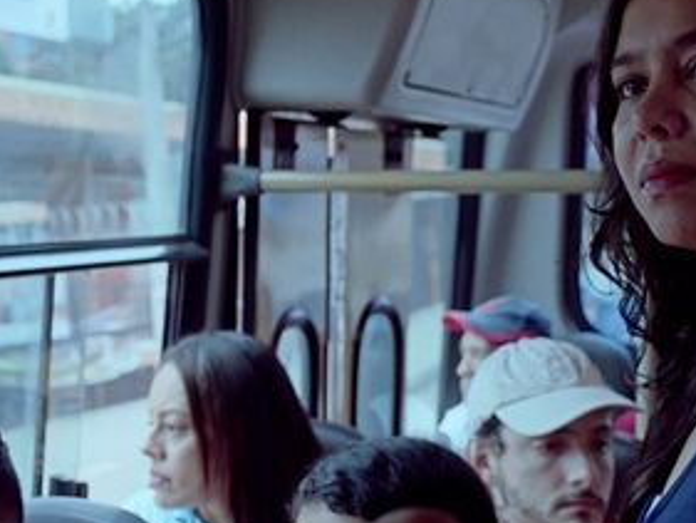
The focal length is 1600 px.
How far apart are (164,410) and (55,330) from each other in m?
0.25

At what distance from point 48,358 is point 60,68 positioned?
1.75 ft

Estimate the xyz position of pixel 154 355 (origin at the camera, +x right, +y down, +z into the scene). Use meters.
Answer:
(-0.40, 0.20, 3.37)

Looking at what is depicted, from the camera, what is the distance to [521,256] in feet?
17.3

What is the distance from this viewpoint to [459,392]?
4.93 m

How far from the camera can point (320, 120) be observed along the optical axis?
12.3ft

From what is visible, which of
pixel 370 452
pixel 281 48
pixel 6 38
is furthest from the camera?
pixel 281 48

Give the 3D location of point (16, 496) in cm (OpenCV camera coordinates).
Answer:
(-47, 33, 230)

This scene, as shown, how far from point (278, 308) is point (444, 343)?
1.34 m

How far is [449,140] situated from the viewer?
4925 millimetres

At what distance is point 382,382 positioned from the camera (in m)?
4.37

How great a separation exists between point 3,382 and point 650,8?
5.61ft

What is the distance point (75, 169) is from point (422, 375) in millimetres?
1915

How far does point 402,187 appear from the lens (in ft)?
9.98

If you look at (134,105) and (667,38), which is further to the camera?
(134,105)

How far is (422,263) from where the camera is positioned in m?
4.72

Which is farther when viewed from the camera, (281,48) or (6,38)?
(281,48)

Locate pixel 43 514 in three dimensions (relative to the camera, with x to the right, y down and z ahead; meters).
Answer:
(-0.47, 0.39, 2.51)

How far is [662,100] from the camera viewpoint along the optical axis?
1.38 metres

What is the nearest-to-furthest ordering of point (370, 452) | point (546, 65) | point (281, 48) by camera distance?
point (370, 452), point (281, 48), point (546, 65)

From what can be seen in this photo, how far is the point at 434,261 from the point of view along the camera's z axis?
4860mm

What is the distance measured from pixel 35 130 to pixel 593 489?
1280mm
